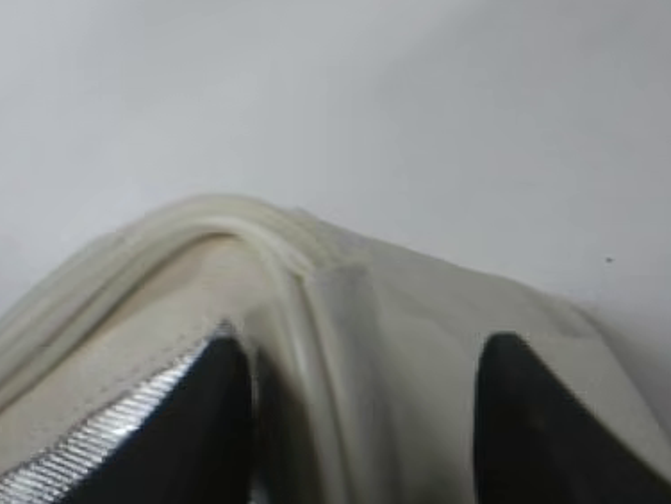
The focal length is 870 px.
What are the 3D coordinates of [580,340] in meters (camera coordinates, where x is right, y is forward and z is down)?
(0.061, 0.215, 0.022)

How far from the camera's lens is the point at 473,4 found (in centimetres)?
25.4

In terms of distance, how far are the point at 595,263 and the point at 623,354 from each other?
24mm

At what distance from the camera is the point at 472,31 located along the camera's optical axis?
0.254m

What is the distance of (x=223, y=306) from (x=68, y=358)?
28mm

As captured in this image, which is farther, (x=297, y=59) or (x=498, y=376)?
(x=297, y=59)

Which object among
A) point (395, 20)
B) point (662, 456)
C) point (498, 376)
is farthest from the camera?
point (395, 20)

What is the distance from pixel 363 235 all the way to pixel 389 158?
0.025 m

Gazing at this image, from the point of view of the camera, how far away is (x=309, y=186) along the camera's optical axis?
279 millimetres

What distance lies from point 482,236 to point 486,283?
18 mm

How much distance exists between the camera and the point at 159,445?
91 millimetres

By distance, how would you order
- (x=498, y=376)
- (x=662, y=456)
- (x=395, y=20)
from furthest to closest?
(x=395, y=20)
(x=662, y=456)
(x=498, y=376)

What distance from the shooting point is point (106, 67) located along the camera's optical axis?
340mm

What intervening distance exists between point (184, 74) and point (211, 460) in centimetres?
24.2

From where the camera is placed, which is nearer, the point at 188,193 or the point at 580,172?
the point at 580,172

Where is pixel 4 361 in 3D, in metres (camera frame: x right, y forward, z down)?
(-0.048, 0.130, 0.016)

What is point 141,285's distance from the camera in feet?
0.390

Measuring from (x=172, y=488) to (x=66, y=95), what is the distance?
0.963ft

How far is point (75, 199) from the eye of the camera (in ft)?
1.112

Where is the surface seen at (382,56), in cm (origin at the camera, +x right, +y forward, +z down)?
(1.5, 27.0, -6.1)

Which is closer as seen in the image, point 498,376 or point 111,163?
point 498,376

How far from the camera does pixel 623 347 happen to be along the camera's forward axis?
0.218m

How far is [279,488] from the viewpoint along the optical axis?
10.8 cm
